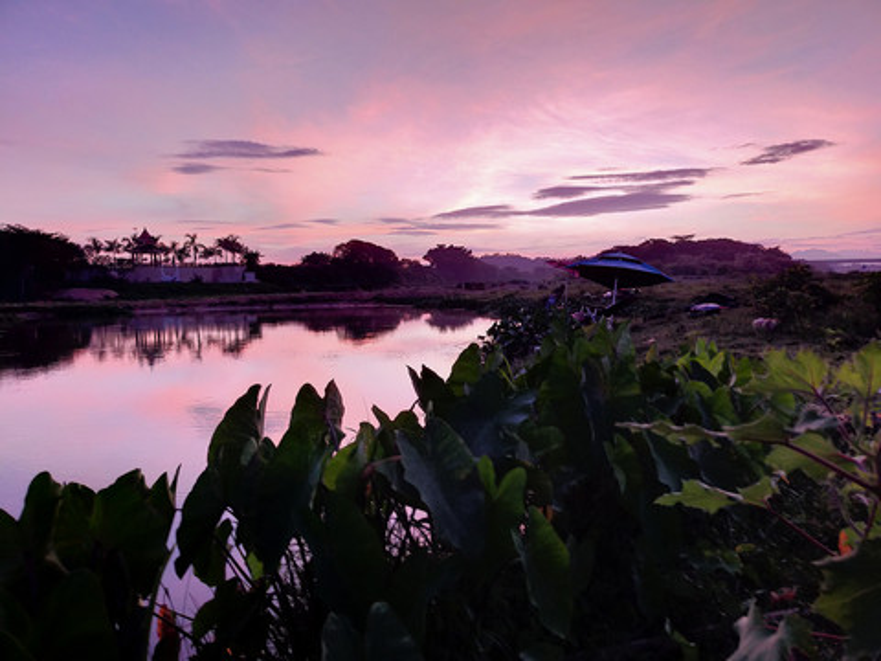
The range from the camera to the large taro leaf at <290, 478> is 150.8 centimetres.
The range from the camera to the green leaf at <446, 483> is 153.3 centimetres.
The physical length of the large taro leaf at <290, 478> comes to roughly 34.6 centimetres.
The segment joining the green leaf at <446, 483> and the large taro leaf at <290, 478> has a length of 28.5 centimetres.
